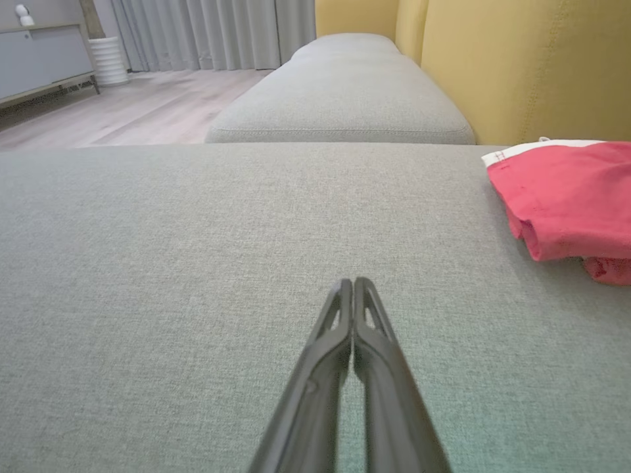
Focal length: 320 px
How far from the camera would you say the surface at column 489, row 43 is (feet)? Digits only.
2.1
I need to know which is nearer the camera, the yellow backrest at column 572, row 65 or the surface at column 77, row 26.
yellow backrest at column 572, row 65
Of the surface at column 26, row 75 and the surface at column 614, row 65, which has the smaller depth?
surface at column 614, row 65
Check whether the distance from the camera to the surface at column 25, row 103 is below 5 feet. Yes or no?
no
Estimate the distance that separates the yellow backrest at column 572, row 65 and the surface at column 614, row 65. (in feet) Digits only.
0.2
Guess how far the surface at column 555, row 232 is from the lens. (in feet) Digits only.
0.6
